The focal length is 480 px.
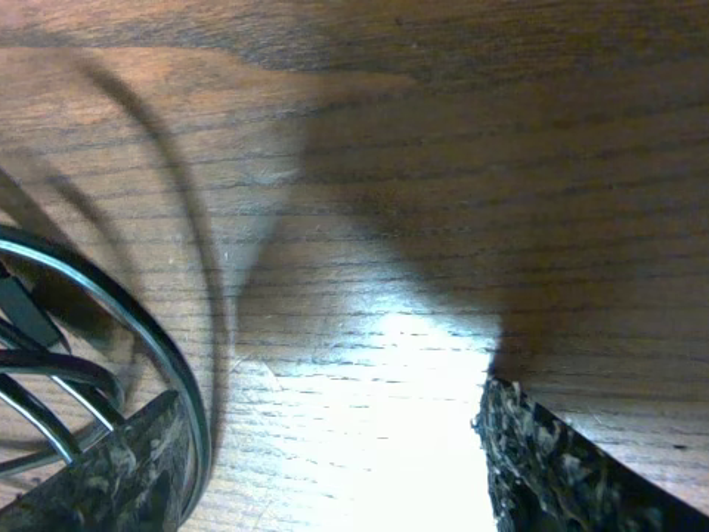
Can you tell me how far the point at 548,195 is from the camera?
8.2 centimetres

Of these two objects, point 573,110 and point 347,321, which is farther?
point 347,321

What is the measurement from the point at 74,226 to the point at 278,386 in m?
0.062

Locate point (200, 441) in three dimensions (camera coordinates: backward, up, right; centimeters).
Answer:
(-10.9, -4.1, -3.6)

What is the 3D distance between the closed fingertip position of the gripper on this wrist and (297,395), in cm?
1.7

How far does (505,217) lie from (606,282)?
0.066 ft

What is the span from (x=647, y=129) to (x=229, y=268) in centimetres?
8.0

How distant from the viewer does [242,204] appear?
9.7cm

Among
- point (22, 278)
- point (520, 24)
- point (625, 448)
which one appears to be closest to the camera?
point (520, 24)

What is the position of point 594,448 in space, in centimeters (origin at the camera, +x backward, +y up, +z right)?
(-6.6, -2.5, 3.2)

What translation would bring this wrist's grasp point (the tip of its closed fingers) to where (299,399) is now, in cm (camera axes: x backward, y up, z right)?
(-1.6, 0.3, -0.7)

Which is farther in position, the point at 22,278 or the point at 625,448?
the point at 22,278

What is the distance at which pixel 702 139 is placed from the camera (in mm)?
74

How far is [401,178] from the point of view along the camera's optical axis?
87 millimetres

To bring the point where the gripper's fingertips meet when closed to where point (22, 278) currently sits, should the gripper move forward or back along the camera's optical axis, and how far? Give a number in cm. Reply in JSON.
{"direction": "forward", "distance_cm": 2.5}

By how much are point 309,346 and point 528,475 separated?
5.0 centimetres

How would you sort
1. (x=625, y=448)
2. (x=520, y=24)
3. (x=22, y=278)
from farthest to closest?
(x=22, y=278)
(x=625, y=448)
(x=520, y=24)

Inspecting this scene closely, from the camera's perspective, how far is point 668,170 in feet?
0.250

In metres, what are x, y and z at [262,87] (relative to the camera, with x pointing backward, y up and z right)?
(-0.087, 0.033, -0.017)

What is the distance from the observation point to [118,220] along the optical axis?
0.106 m

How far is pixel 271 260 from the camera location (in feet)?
0.327

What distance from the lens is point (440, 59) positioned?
3.09 inches

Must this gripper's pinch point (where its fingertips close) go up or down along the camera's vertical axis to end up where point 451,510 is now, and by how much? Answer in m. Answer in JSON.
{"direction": "down", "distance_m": 0.021}

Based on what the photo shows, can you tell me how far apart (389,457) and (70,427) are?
9.5 centimetres

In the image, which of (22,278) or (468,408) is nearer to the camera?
(468,408)

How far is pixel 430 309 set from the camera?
0.309ft

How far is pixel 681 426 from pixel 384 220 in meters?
0.065
